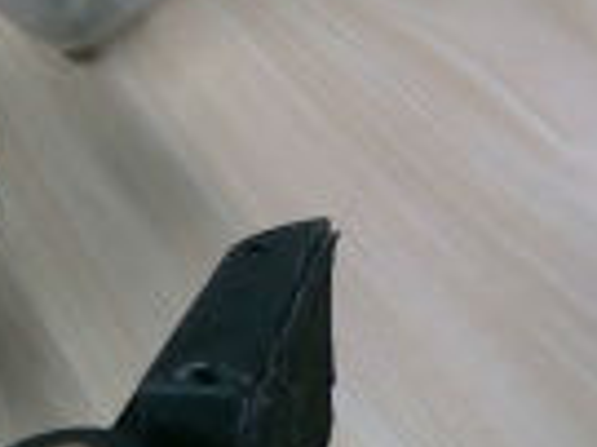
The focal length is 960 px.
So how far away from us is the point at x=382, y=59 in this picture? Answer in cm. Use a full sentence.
The camera sees the point at x=382, y=59 at a depth of 29.4 cm.
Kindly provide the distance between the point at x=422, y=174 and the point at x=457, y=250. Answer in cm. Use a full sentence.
The point at x=422, y=174 and the point at x=457, y=250 are 2.8 cm apart.
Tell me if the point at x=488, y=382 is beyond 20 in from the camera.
No.
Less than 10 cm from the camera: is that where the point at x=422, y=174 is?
No.
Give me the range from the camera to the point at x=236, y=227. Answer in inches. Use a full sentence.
The point at x=236, y=227 lies at roughly 11.3 in from the camera.
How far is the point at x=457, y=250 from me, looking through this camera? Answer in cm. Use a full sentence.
The depth of the point at x=457, y=250 is 24.9 cm.
